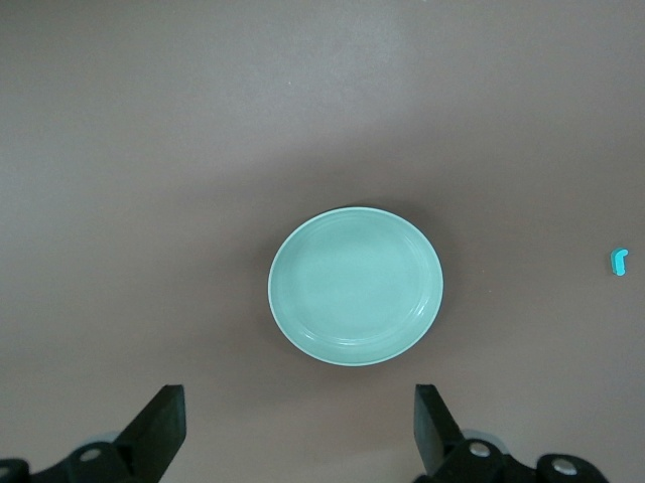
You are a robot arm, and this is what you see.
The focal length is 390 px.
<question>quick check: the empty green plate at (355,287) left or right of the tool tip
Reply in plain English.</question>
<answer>In this image, the empty green plate at (355,287) sits on the gripper's right.</answer>
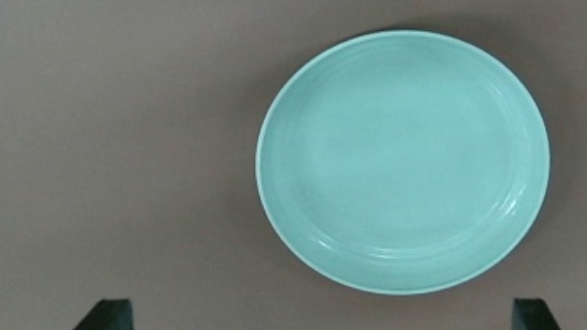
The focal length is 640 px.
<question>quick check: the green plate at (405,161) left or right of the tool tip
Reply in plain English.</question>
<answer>In this image, the green plate at (405,161) sits on the gripper's right.</answer>
